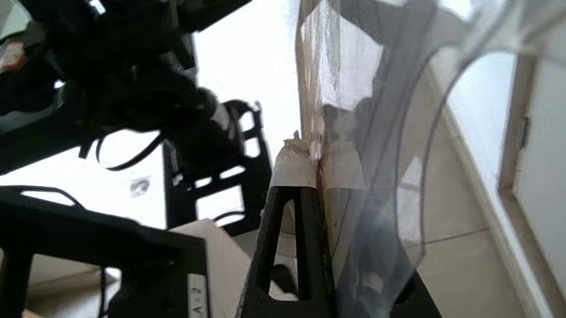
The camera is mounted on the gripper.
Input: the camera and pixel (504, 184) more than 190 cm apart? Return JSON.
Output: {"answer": false}
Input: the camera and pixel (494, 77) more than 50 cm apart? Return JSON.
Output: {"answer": true}
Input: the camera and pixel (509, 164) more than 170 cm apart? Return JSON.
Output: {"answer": false}
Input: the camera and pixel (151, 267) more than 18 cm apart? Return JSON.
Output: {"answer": true}
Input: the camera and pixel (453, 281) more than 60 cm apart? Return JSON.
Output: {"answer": true}
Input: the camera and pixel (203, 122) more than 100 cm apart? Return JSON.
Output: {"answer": false}
